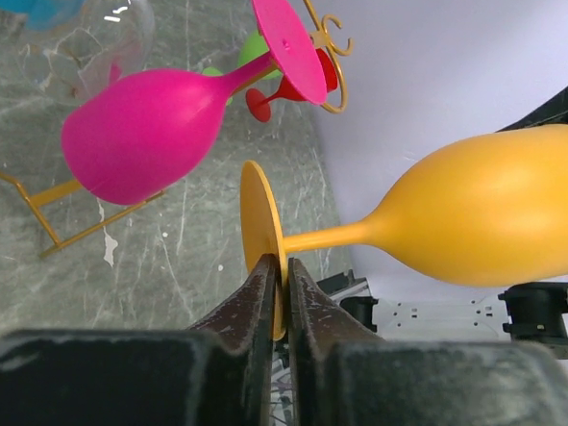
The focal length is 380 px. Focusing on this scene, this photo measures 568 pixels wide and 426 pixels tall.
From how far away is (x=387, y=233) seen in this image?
0.556 ft

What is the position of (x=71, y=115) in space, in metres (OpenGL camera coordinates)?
(-0.146, 0.067, -0.257)

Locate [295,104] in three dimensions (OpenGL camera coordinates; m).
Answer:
(0.028, 0.263, -0.912)

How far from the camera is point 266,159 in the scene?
2.479 ft

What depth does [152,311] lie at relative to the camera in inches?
18.56

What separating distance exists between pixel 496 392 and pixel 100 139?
255 mm

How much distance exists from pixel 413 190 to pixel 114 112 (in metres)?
0.184

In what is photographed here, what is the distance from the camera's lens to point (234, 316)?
0.087 metres

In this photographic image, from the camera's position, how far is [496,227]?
15.3 cm

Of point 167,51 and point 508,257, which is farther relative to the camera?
point 167,51

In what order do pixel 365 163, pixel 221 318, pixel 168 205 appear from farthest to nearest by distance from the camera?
pixel 365 163, pixel 168 205, pixel 221 318

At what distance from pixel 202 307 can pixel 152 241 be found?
0.118 m

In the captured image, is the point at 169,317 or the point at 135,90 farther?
the point at 169,317

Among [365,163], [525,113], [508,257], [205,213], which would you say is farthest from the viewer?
[365,163]

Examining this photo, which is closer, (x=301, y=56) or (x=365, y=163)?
(x=301, y=56)

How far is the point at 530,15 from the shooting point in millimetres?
715

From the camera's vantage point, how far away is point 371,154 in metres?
0.921

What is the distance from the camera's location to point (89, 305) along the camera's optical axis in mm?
414

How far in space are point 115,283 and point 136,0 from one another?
1.056ft

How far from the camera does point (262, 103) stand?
769 millimetres

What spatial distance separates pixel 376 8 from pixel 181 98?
84.8 cm

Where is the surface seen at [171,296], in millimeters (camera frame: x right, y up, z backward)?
(-150, -112, -500)

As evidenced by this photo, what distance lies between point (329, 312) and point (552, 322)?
540 millimetres
